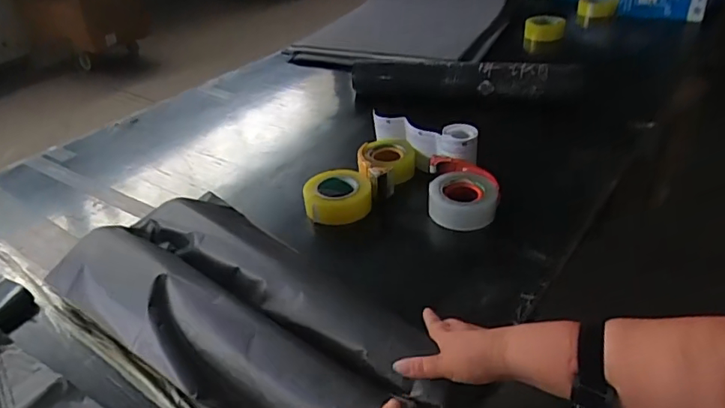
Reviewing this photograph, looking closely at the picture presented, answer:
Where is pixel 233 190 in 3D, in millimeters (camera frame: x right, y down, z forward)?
(-274, -29, 1127)

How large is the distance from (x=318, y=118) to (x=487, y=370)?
98.0cm

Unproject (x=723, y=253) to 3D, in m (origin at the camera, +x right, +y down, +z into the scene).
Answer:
(0.515, 0.070, 0.768)

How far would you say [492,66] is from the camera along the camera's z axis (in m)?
1.257

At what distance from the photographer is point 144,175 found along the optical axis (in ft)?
3.655

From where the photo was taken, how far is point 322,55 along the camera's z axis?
1.617 metres

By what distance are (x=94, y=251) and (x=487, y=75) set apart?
91.8 centimetres

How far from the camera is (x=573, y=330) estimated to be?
0.513 metres

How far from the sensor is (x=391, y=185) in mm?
1010

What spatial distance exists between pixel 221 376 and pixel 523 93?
94.8 cm

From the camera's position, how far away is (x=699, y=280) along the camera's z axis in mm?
780

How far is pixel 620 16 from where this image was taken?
1729 millimetres

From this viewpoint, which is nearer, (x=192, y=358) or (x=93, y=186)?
(x=192, y=358)

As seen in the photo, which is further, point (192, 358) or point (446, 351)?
point (192, 358)

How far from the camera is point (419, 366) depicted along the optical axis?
0.567 m

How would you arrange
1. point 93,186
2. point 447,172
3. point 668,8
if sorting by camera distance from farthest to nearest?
point 668,8 > point 93,186 > point 447,172

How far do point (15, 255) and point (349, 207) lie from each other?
619 millimetres

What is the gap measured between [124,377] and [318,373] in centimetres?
29.7

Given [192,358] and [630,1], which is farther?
[630,1]

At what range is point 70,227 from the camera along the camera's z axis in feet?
3.347

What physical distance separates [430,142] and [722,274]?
0.501 m

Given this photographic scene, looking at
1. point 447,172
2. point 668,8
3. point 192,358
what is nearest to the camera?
point 192,358

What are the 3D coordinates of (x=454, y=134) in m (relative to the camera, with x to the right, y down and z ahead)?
(0.168, -0.127, 0.981)
